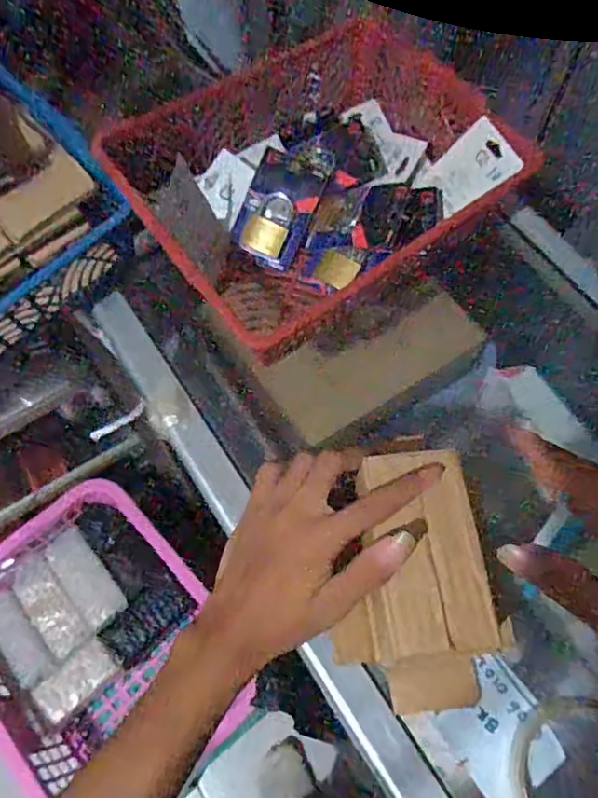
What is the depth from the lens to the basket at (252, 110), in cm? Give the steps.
Edge pixels: (182, 277), (471, 83)
Actual span parallel to the image plane ≈ 30.7 cm
Apparent span = √((471 − 182)² + (277 − 83)²) = 348 px
Focal length ≈ 600 px
Distance from the camera = focal length × actual span / apparent span = 600 × 30.7 / 348 = 52.9 cm
